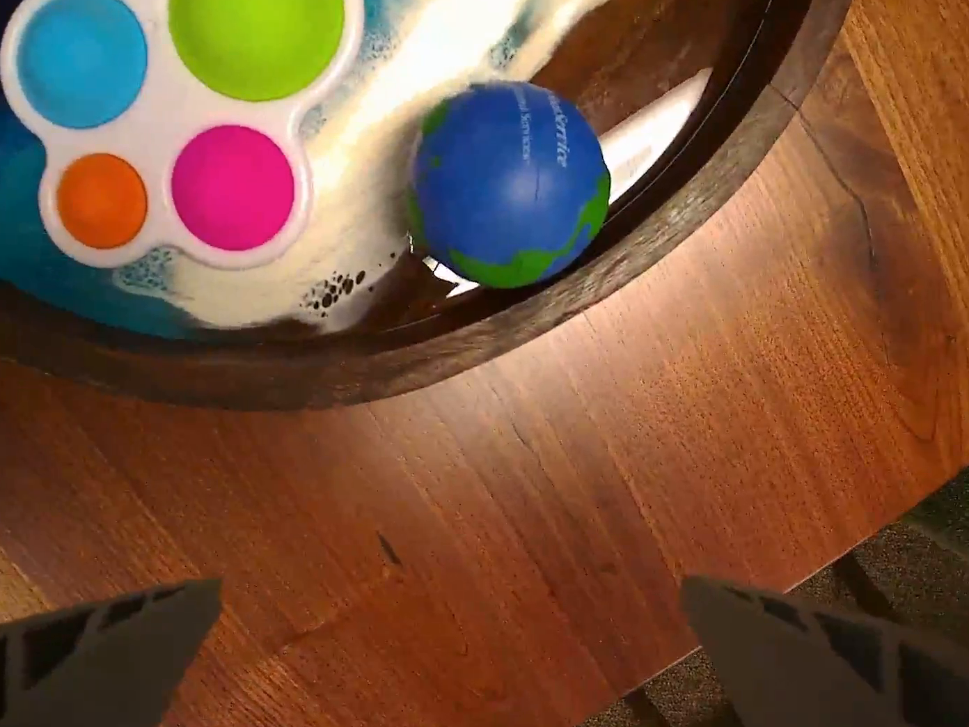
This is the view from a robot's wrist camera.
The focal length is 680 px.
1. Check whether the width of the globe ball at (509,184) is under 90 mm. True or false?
True.
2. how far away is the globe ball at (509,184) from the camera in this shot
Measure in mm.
Roughly 188 mm.
